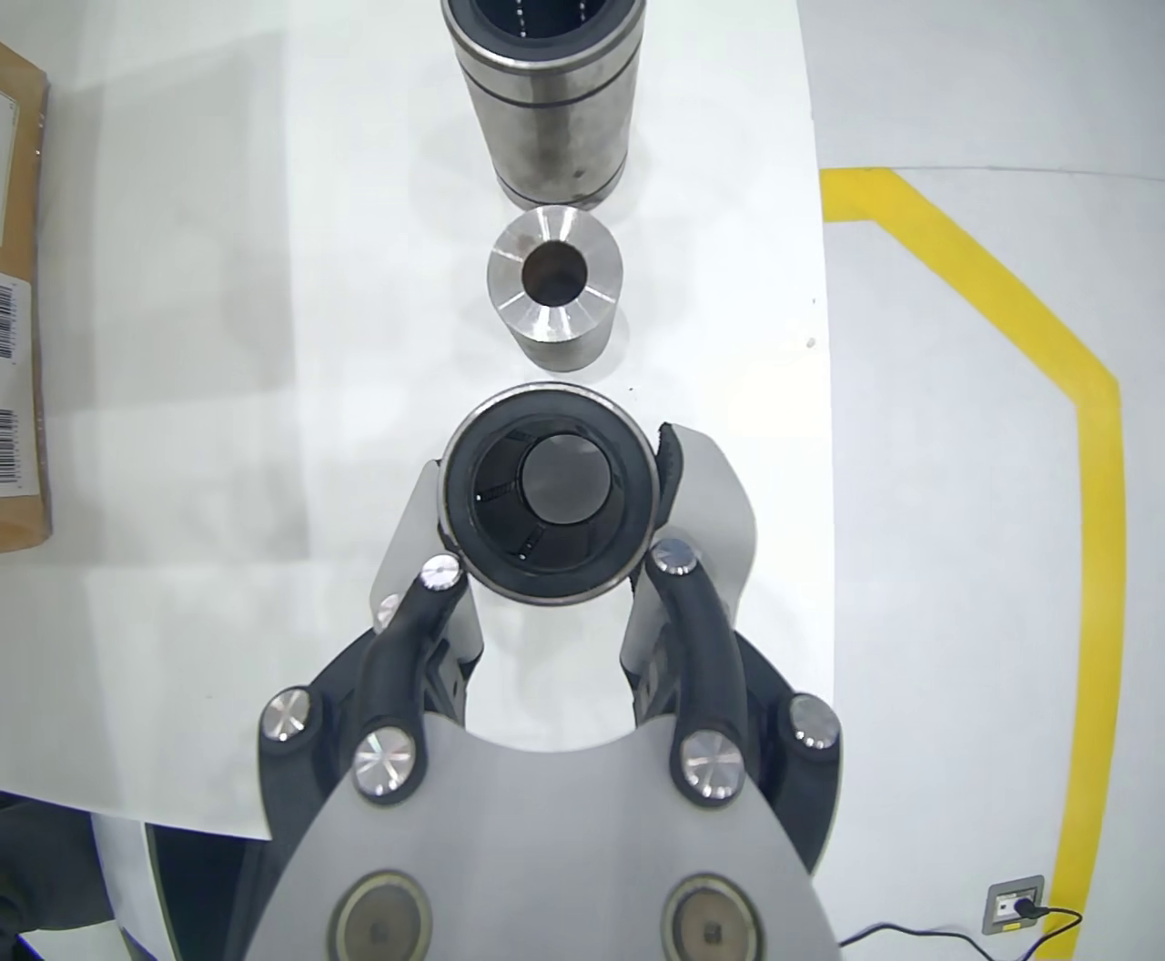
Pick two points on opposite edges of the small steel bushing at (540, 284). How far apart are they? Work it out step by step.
Physical size ≈ 3.7 cm
Opposite edges: (487, 272), (616, 301)
Size in the image = √((616 - 487)² + (301 - 272)²) = 132 px
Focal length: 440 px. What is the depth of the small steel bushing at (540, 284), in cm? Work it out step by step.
Distance from the camera = focal length × physical size / size in the image = 440 × 3.7 / 132 = 12.3 cm
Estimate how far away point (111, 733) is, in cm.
19.1
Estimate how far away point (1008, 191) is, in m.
0.690
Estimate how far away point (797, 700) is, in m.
0.070
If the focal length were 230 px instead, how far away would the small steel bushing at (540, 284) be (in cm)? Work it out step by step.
Distance from the camera = focal length × physical size / size in the image = 230 × 3.7 / 132 = 6.4 cm
